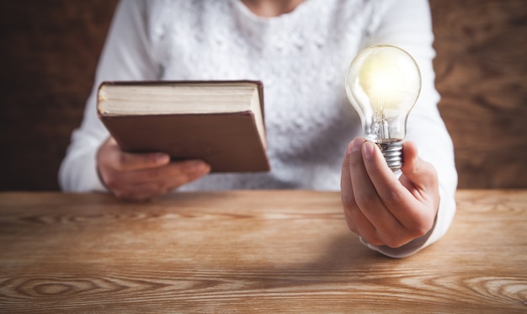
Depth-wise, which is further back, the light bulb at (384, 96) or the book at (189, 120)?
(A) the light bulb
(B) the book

(B)

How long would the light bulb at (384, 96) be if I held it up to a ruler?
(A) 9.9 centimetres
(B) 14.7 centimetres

(A)

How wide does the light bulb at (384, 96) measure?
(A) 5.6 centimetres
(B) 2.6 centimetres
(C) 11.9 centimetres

(A)

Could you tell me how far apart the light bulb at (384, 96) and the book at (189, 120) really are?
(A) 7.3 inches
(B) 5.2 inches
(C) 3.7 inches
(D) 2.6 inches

(A)

